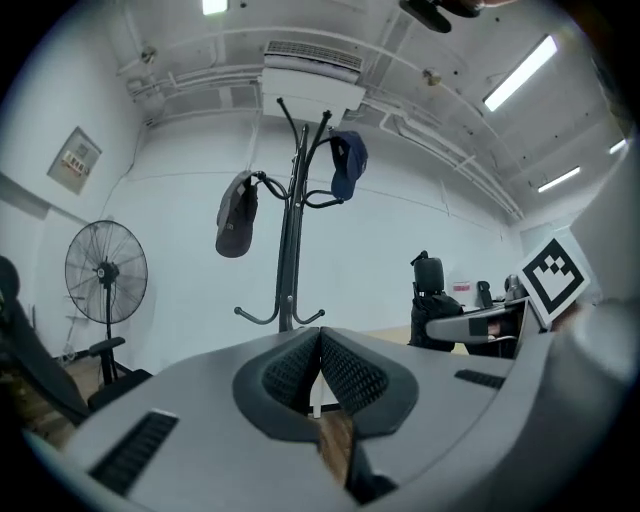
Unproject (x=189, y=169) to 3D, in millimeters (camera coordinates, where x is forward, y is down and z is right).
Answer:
(1224, -928, -1430)

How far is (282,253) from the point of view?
411 mm

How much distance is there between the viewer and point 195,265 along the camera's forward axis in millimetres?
1079

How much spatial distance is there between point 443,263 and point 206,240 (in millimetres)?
2702

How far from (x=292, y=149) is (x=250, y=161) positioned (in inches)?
19.65

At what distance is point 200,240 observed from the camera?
1130 mm

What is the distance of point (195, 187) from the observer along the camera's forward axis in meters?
1.209

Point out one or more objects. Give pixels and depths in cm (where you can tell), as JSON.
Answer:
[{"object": "dark cap", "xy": [235, 216], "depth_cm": 48.5}, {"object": "blue cap", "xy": [346, 161]}, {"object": "stand", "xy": [291, 231], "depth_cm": 41.6}]

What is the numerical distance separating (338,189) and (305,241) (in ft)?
2.815

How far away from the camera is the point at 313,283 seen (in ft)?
4.179

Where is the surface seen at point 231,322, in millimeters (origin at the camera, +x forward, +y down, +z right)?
(1058, 554, -712)

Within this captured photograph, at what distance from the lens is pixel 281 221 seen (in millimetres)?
1326

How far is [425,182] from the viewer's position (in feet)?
6.359

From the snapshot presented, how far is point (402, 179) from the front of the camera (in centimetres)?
182.0

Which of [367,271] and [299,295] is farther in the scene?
[367,271]

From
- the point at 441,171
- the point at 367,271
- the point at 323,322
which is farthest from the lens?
the point at 441,171

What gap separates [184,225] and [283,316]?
145.1 cm

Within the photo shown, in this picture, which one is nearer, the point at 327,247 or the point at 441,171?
the point at 327,247
